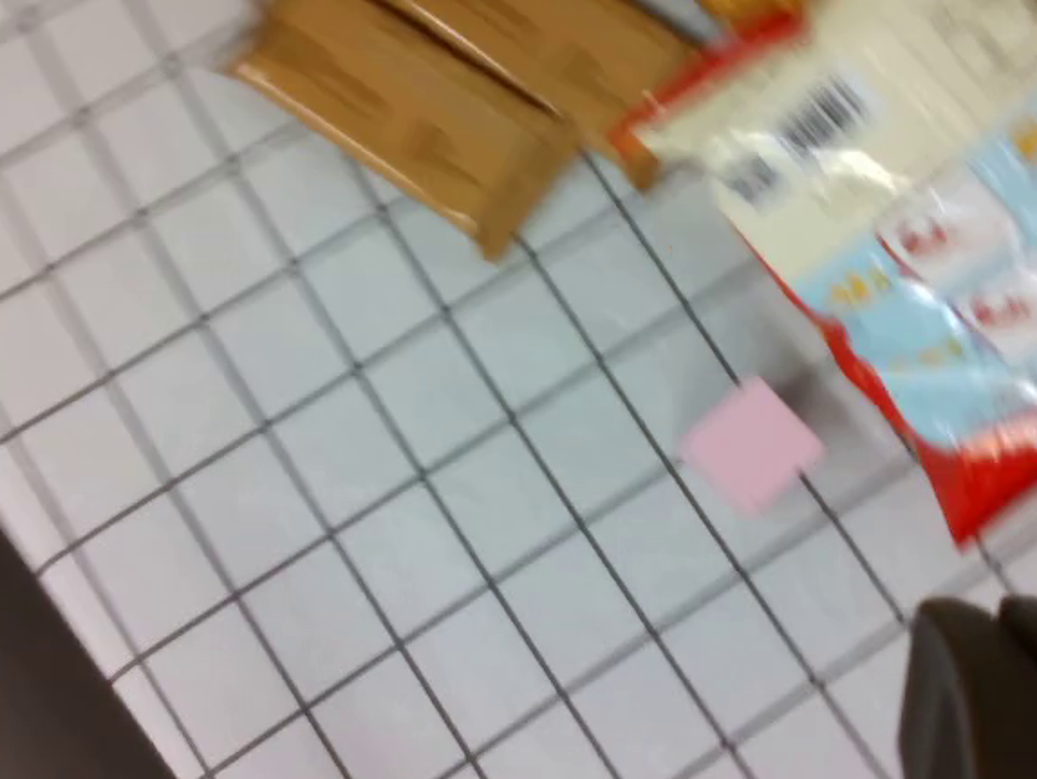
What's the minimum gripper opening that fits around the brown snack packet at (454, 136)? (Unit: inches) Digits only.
2.1
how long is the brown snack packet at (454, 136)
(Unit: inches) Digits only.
4.9
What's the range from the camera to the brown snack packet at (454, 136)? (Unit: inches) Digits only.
16.1
